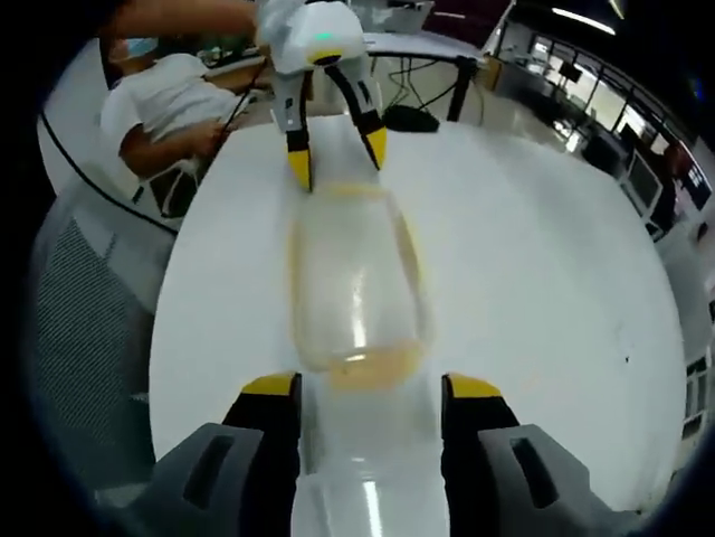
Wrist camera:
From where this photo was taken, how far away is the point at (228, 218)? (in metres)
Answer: About 0.235 metres
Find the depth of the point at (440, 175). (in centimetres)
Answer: About 28.5 centimetres
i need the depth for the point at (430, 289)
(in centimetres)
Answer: About 20.3 centimetres
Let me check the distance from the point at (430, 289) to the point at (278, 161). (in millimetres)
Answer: About 259 millimetres
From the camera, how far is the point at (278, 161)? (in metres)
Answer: About 0.287 metres
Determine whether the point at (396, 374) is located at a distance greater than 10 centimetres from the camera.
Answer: Yes
